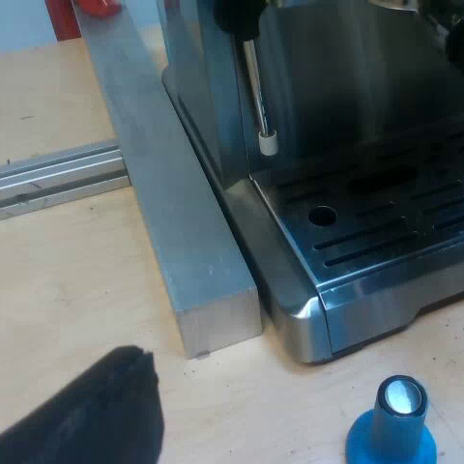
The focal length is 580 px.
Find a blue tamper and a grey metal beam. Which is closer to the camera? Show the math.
Blue tamper: at (394, 425), depth ≈ 28.9 cm
Grey metal beam: at (162, 193), depth ≈ 41.3 cm
Depths: 28.9 < 41.3
Answer: blue tamper
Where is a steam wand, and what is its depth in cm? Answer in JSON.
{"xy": [257, 87], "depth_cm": 36.4}
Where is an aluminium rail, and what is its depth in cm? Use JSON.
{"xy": [56, 174], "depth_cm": 46.5}
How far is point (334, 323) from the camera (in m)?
0.350
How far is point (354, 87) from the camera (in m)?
0.404
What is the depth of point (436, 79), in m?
0.432
